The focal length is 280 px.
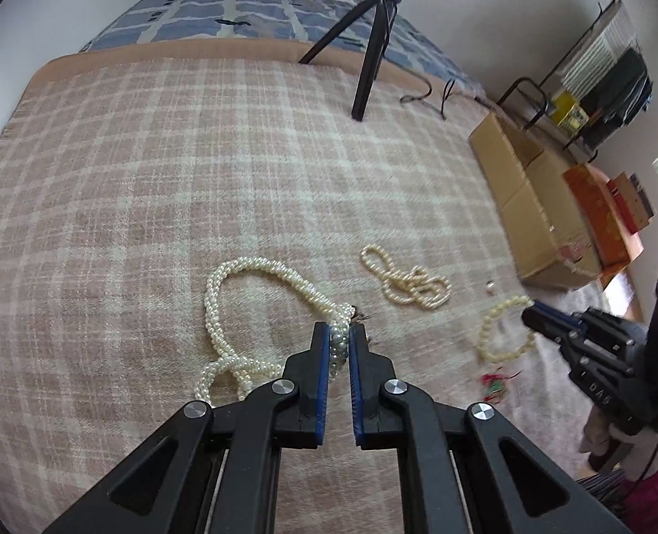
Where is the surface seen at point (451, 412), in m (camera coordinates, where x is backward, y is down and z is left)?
(-0.071, 0.044, -0.036)

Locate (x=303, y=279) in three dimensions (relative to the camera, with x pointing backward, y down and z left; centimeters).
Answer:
(-19.6, 0.9, 1.8)

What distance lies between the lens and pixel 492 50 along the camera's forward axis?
1.273 m

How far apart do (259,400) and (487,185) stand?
0.386 metres

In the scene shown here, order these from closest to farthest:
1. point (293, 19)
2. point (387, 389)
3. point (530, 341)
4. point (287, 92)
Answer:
point (387, 389), point (530, 341), point (287, 92), point (293, 19)

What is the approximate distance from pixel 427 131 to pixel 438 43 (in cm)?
162.8

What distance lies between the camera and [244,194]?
20.8 cm

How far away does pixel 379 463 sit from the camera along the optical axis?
0.157m

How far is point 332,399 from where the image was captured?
0.553 feet

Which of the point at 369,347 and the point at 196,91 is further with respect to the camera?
the point at 196,91

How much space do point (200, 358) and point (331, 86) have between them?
1.130 ft

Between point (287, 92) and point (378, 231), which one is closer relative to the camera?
point (378, 231)

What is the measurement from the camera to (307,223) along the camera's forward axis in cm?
21.6

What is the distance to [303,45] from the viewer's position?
35.5 cm

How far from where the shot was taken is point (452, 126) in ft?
1.253

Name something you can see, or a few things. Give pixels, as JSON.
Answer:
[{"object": "thick twisted pearl necklace", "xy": [225, 301]}]

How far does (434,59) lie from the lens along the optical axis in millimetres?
631

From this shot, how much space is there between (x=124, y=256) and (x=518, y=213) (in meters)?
0.390
